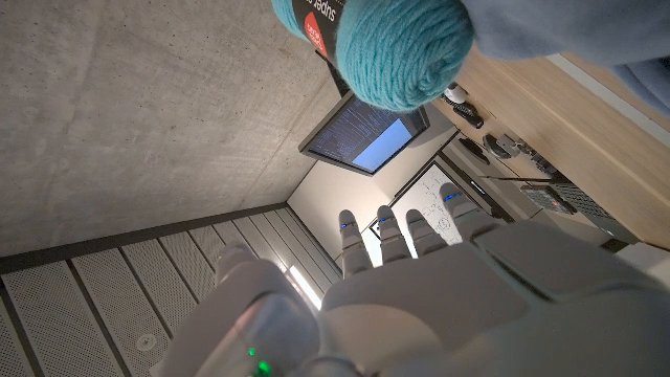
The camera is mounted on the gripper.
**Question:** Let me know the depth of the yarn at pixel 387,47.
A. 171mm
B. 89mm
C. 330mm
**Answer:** A

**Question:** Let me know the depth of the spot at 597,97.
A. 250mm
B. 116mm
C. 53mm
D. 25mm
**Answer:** A

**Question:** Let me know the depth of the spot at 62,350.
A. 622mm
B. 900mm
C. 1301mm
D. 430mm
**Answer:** B

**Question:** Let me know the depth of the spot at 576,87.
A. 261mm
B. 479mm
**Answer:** A

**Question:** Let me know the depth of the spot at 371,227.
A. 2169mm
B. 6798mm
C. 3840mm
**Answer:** A

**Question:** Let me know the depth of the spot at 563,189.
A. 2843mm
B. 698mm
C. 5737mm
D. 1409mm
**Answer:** B

